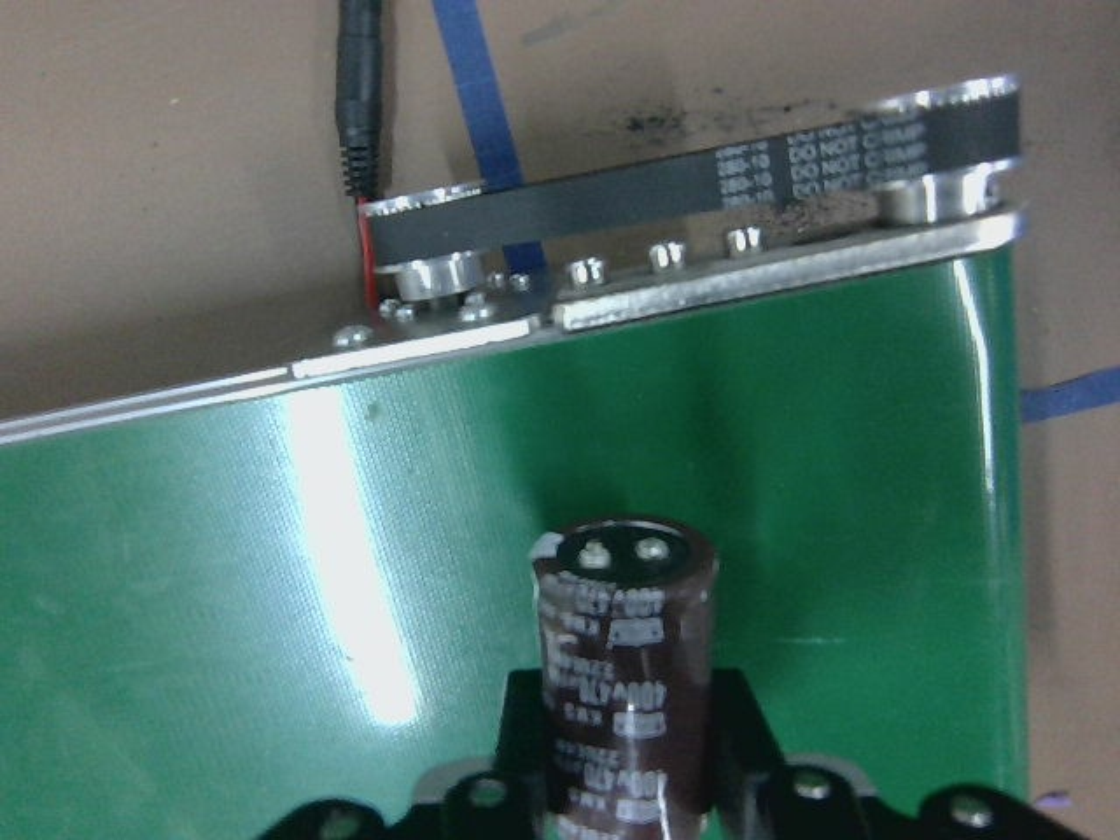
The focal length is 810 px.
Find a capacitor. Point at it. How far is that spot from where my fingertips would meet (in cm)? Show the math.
Where the fingertips would meet: at (625, 718), depth ≈ 16.0 cm
Capacitor: at (623, 585), depth ≈ 12.6 cm
Forward = object depth − fingertip depth = 12.6 − 16.0 = -3.4 cm
Right of the fingertips ≈ -0.3 cm
Down from the fingertips ≈ -3.3 cm
Straight-line distance = √(forward² + right² + down²) = √((-3.4)² + (-0.3)² + (-3.3)²) = 4.7 cm
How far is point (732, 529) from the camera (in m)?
0.151
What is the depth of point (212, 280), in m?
0.213
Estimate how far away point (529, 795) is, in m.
0.114
